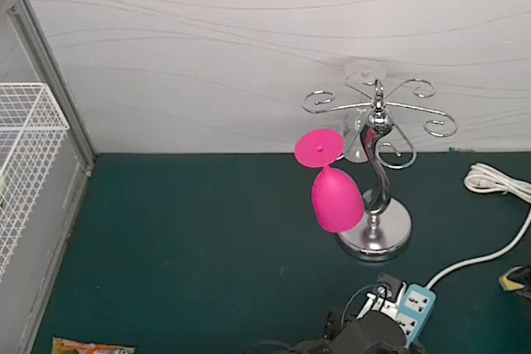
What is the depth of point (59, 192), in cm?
119.4
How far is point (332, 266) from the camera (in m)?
1.072
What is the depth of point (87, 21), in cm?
101.8
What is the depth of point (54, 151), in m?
0.782
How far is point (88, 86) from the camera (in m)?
1.140
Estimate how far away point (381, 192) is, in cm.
101.7
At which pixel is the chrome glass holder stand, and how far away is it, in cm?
(383, 229), 112.0 cm
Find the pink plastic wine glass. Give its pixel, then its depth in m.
(337, 202), 0.933 m
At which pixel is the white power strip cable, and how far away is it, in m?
(479, 178), 1.159 m
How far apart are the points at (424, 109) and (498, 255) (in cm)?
32.4
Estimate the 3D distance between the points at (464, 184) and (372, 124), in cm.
35.3
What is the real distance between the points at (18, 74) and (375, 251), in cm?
71.7
